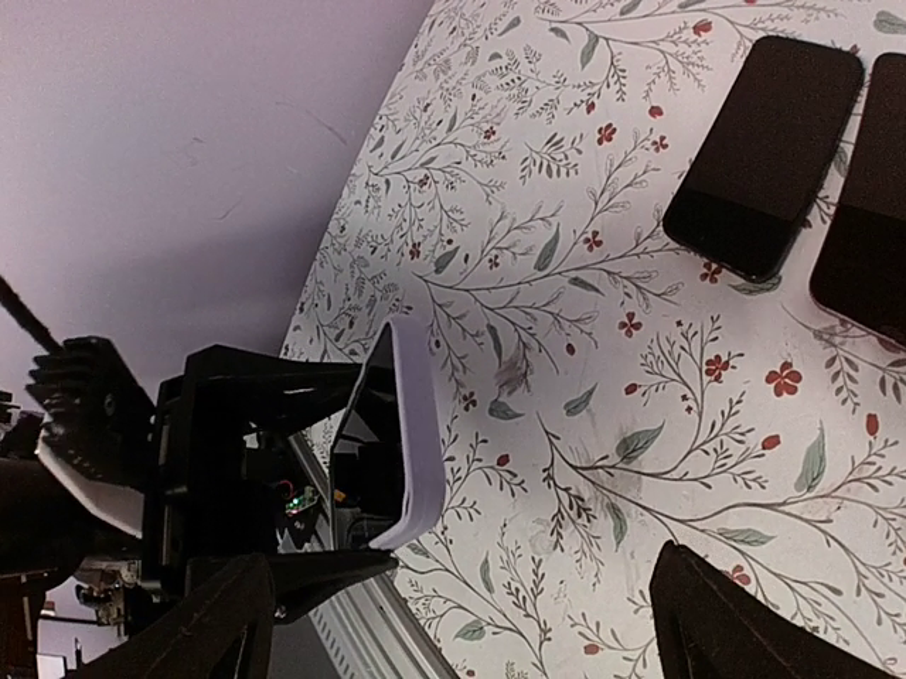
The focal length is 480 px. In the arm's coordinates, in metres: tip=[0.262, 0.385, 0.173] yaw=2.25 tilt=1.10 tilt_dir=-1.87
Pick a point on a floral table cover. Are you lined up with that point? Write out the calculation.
Floral table cover: pixel (637, 399)
Spot straight below the gripper: (716, 529)
Error right in the picture ~ -0.035 m
Error up in the picture ~ 0.073 m
Picture right, in the arm's axes = (cos(yaw), sin(yaw)) = (cos(2.25), sin(2.25)) = (-0.628, 0.778)
Picture up, in the arm's axes = (-sin(yaw), cos(yaw)) = (-0.778, -0.628)
Move = error right * picture right + error up * picture up = -0.035 * (-0.628, 0.778) + 0.073 * (-0.778, -0.628) = (-0.035, -0.073) m
Goal = tip + move = (0.262, 0.385) + (-0.035, -0.073) = (0.227, 0.312) m
Distance to move = sqrt((-0.035)**2 + (-0.073)**2) = 0.081 m
Lined up (within 0.02 m)? 0.081 >= 0.02, so no
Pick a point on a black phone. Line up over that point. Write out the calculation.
Black phone: pixel (738, 211)
Spot straight below the gripper: (716, 529)
Error right in the picture ~ 0.048 m
Error up in the picture ~ 0.149 m
Picture right, in the arm's axes = (cos(yaw), sin(yaw)) = (cos(2.25), sin(2.25)) = (-0.628, 0.778)
Picture up, in the arm's axes = (-sin(yaw), cos(yaw)) = (-0.778, -0.628)
Move = error right * picture right + error up * picture up = 0.048 * (-0.628, 0.778) + 0.149 * (-0.778, -0.628) = (-0.146, -0.056) m
Goal = tip + move = (0.262, 0.385) + (-0.146, -0.056) = (0.116, 0.329) m
Distance to move = sqrt((-0.146)**2 + (-0.056)**2) = 0.156 m
Lined up before moving (within 0.02 m)? 0.156 >= 0.02, so no
